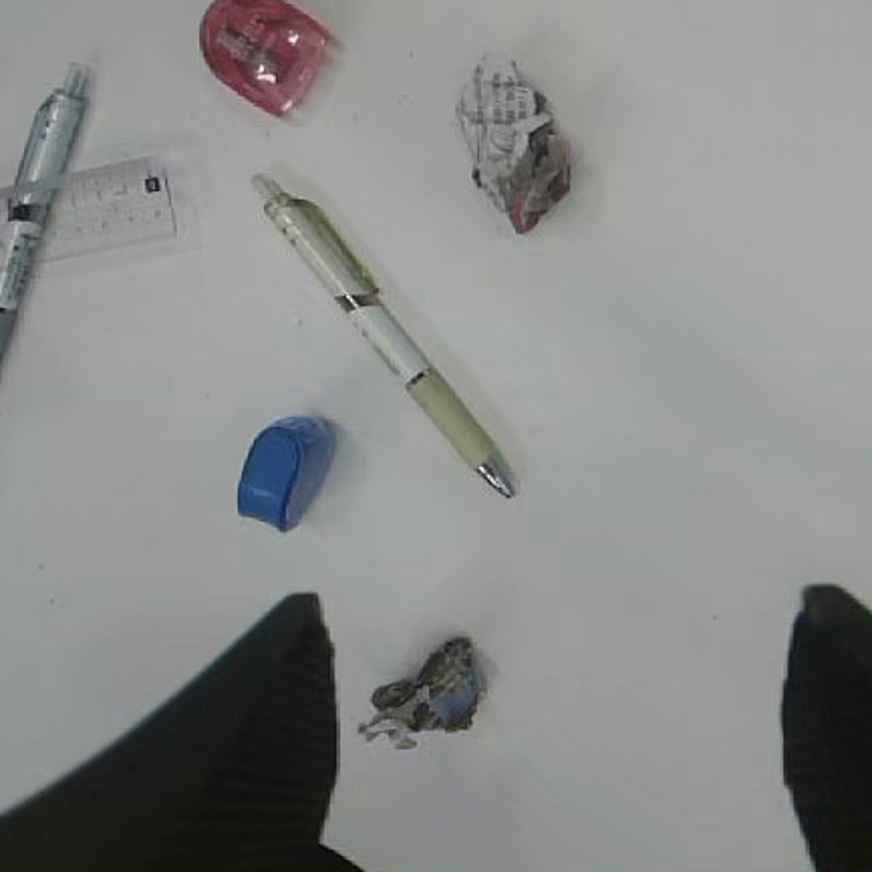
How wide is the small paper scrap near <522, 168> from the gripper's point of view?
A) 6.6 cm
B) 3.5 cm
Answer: B) 3.5 cm
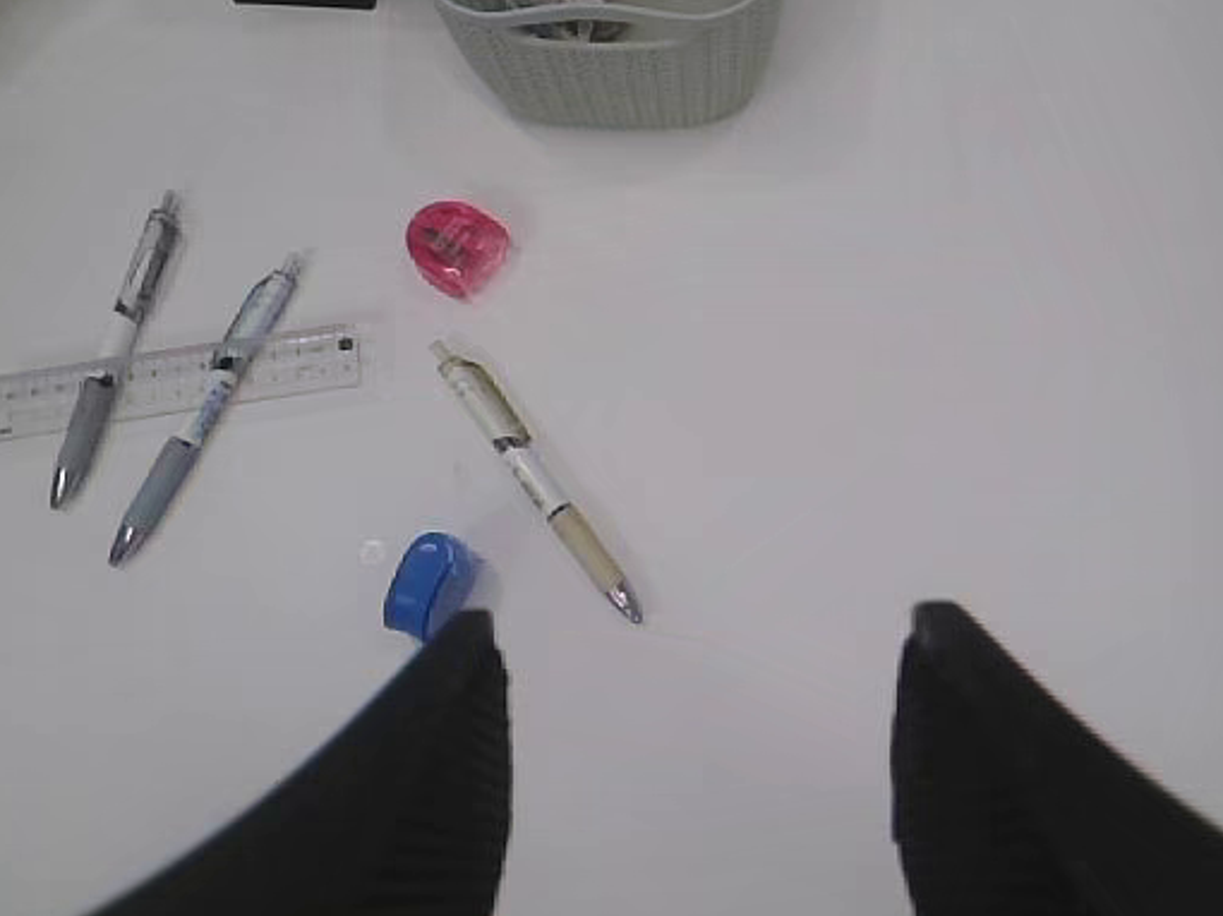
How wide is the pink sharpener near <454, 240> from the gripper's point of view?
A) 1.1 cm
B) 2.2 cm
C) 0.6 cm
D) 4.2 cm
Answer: D) 4.2 cm
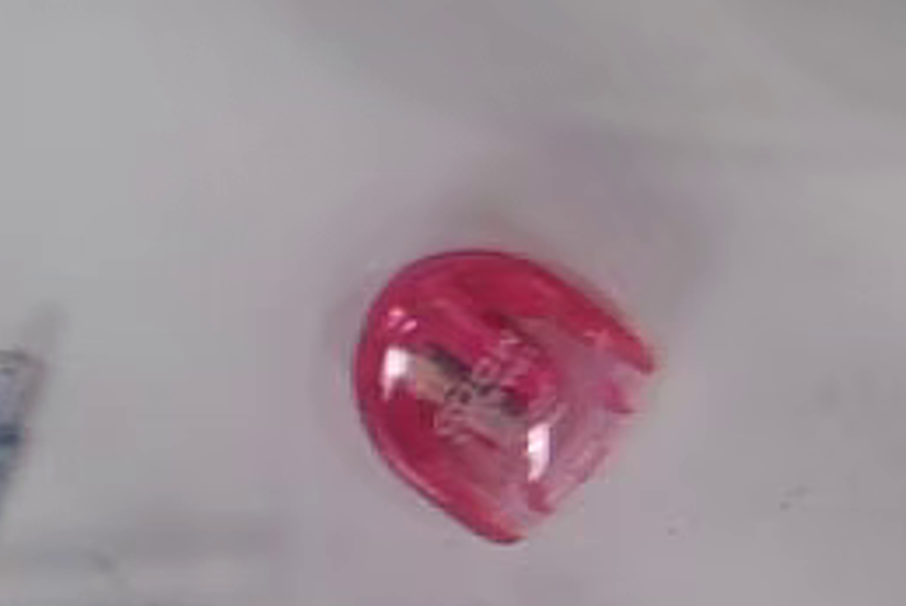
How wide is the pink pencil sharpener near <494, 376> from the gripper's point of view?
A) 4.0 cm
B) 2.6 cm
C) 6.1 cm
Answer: A) 4.0 cm
